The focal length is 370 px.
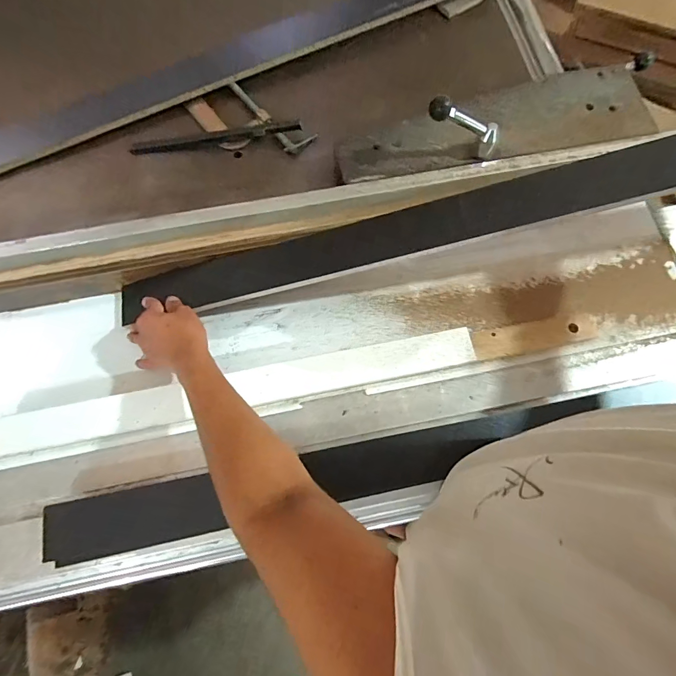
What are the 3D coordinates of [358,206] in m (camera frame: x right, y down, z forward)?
(0.030, -0.188, 0.531)

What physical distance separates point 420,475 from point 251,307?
34.2 cm

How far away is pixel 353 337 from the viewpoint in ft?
1.82

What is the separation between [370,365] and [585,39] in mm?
1799

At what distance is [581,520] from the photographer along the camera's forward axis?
15.8 cm

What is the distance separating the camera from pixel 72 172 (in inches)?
26.85

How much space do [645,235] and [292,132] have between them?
0.61 meters

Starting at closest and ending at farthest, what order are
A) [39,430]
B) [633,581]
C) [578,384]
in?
[633,581] → [39,430] → [578,384]

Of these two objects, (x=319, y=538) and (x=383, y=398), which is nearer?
(x=319, y=538)

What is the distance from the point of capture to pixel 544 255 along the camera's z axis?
59.4cm

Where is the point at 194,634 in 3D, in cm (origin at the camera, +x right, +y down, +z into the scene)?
(-46.2, 95.3, 119.7)

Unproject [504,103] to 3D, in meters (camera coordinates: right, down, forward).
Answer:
(0.266, -0.375, 0.595)

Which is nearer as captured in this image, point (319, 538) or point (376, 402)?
point (319, 538)

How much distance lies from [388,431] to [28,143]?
828 mm

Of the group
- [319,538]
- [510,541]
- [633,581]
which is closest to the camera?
[633,581]

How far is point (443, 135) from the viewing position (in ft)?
1.92

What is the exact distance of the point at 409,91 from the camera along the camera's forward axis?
2.096 feet

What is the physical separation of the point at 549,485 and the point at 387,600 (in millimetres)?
100

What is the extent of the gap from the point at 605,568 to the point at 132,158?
804 mm

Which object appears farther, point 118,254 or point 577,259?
point 577,259

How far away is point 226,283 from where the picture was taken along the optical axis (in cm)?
57.2

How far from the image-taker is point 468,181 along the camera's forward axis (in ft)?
1.72

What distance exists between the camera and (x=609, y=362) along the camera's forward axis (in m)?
0.55
